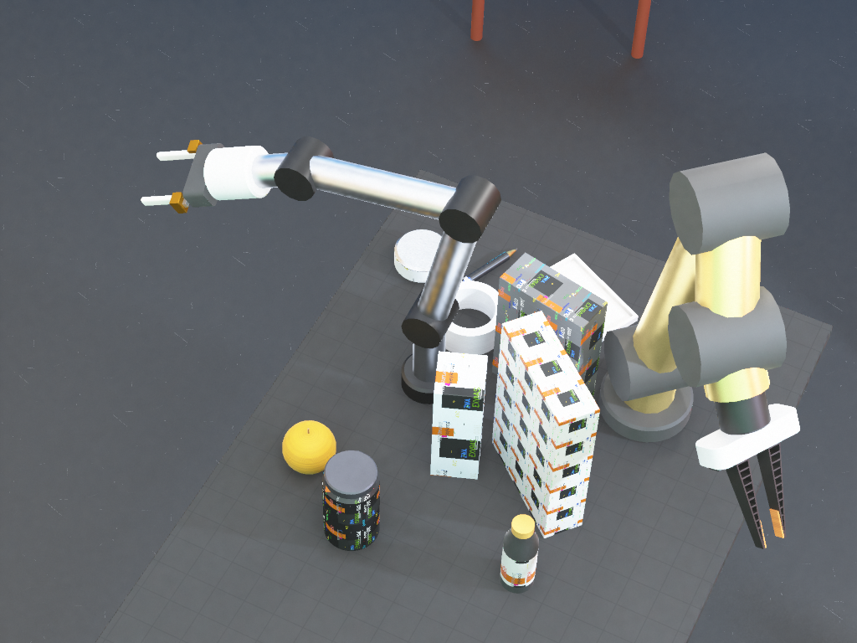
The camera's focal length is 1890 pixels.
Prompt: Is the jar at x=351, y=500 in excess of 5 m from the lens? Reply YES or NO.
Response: NO

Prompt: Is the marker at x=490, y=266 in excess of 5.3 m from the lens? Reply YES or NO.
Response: NO

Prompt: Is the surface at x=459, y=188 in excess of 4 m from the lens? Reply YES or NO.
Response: NO

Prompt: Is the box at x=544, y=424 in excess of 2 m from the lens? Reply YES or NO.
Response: YES

